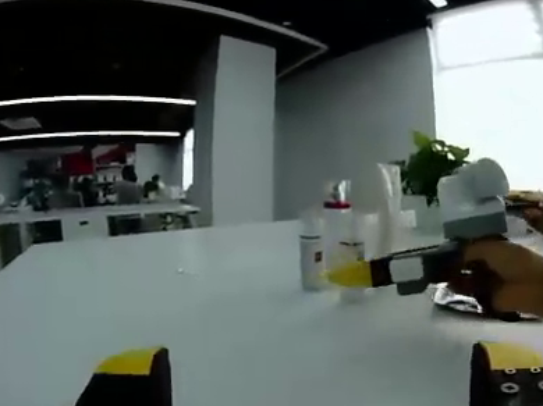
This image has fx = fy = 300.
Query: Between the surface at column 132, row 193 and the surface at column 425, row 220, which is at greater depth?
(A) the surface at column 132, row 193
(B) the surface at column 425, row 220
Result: (A) the surface at column 132, row 193
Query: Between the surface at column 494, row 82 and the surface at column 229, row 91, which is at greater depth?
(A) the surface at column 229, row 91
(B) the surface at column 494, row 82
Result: (A) the surface at column 229, row 91
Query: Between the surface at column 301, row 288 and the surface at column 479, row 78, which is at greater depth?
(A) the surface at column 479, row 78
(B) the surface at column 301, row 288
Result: (A) the surface at column 479, row 78
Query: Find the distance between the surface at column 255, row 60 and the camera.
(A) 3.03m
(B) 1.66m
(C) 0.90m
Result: (A) 3.03m
